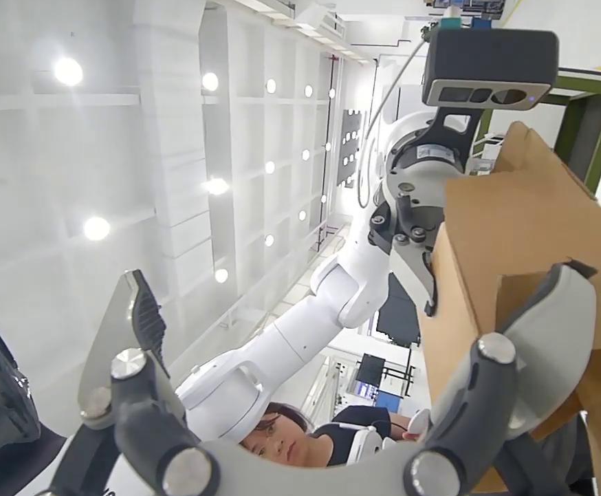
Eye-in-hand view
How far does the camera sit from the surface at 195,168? 4.41 m
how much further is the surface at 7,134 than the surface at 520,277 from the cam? 2.82 m
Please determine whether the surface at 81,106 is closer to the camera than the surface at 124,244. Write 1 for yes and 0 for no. 1
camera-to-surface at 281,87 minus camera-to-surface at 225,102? 0.74 m
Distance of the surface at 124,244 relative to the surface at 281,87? 3.32 m
